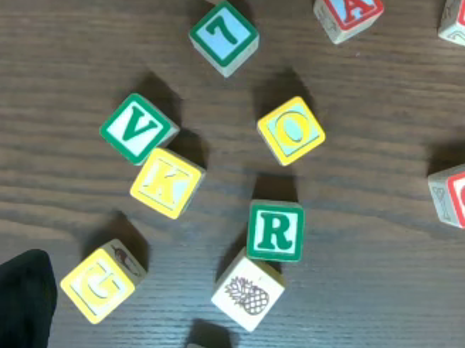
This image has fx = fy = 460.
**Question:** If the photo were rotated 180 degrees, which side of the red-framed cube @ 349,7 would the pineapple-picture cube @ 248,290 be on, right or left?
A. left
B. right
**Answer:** B

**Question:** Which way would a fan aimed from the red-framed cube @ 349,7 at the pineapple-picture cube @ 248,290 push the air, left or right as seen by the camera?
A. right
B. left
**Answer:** B

